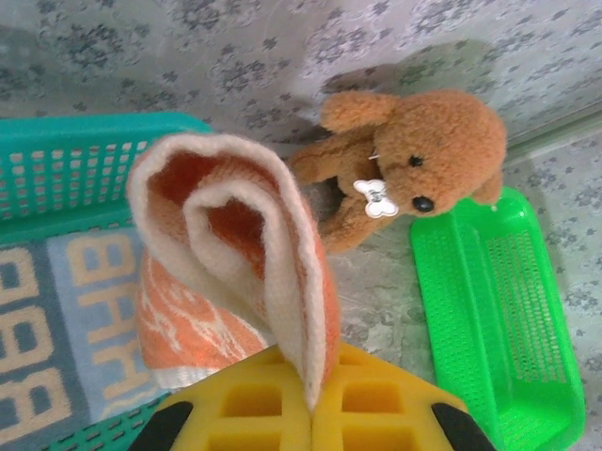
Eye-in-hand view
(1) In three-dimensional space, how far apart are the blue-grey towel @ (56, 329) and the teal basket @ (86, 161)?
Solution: 114 mm
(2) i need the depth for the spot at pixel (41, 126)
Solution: 214 mm
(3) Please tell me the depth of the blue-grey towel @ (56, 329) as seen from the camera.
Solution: 241 mm
